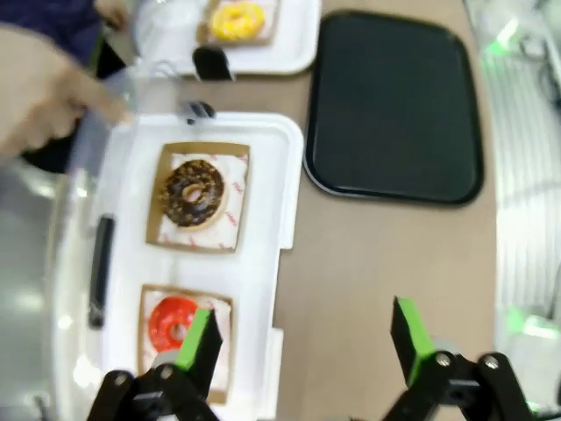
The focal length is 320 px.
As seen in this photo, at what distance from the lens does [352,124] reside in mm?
432

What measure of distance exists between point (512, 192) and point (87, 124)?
78.1 centimetres

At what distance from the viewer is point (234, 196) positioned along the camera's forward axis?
42.7 centimetres

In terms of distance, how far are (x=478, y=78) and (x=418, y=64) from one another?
11.2 centimetres

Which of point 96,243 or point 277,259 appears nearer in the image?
point 96,243

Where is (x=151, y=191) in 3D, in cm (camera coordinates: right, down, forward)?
(-18.8, -4.9, 41.0)

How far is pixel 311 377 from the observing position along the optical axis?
1.259 feet

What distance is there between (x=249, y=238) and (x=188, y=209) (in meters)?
0.09

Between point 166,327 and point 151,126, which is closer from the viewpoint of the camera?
point 166,327

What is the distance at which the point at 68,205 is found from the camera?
39.5 centimetres

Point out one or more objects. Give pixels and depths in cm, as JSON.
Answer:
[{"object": "black tray", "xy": [394, 105], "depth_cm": 43.1}, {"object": "chocolate donut", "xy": [194, 194], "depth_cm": 40.8}, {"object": "red donut", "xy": [173, 324], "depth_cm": 37.6}]

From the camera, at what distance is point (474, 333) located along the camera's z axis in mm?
370

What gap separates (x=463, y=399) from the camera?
84 millimetres

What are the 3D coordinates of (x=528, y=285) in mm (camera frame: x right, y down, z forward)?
(484, 118, 499)

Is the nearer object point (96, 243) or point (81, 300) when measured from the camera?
point (96, 243)

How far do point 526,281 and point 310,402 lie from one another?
48.1 centimetres

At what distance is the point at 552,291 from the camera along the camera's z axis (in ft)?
1.59

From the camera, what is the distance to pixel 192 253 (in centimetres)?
42.0
